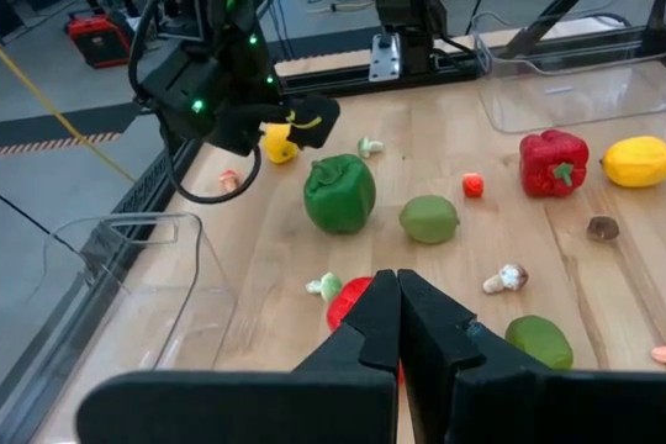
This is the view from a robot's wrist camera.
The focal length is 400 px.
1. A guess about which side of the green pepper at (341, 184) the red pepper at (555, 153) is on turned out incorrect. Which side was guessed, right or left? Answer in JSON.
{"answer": "left"}
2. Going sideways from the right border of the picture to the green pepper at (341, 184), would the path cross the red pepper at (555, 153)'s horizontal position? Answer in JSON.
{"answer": "yes"}
